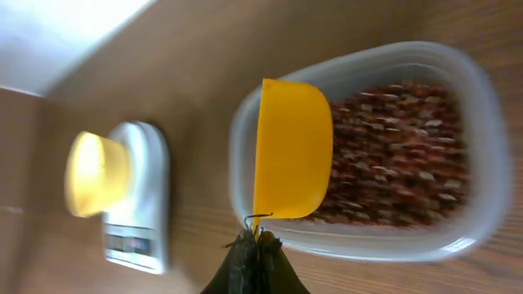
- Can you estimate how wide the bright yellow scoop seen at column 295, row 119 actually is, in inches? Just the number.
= 1.3
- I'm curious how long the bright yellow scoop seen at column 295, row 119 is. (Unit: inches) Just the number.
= 2.4
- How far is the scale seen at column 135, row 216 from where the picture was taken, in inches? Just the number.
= 15.5
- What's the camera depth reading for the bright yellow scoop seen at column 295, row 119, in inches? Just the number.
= 4.5
